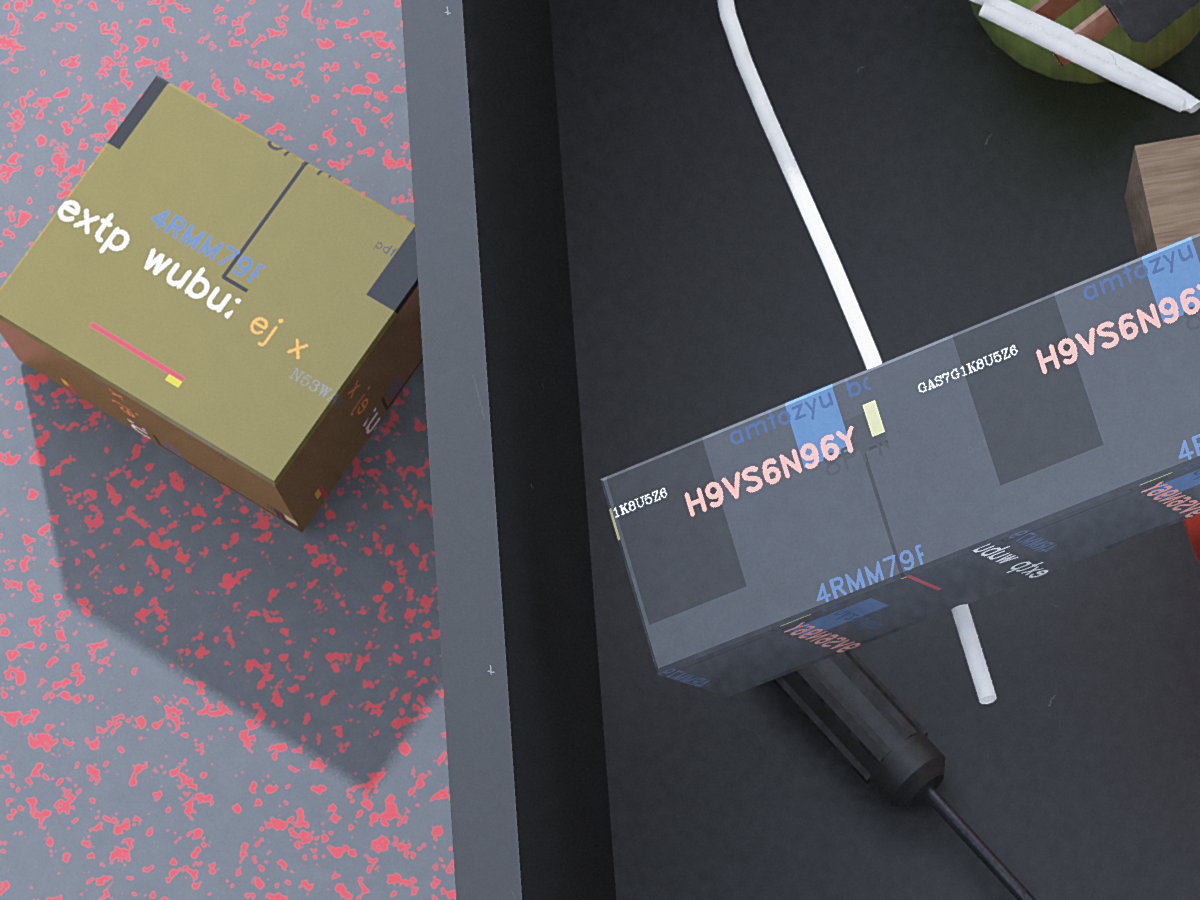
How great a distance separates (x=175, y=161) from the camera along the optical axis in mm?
1039

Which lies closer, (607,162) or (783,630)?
(783,630)

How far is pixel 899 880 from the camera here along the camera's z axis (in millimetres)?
988

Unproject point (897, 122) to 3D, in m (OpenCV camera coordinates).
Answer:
(0.071, -0.078, 1.053)

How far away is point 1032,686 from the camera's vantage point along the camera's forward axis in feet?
3.279

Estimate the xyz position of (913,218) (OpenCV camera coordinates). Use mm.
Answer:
(74, -55, 1043)

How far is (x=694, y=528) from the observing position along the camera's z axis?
87.1 cm

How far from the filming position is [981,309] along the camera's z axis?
1033 millimetres

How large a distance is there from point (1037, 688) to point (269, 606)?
0.180 metres

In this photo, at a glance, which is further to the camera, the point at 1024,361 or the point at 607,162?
the point at 607,162

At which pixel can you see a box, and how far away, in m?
[223, 302], 1.025 m

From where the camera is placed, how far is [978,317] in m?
1.033

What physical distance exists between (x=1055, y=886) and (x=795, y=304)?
0.154 metres

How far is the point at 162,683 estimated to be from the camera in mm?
1030

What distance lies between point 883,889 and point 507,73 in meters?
0.200

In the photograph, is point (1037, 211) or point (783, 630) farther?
point (1037, 211)

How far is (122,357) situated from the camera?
1.023 metres

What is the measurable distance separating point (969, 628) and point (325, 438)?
0.652 ft
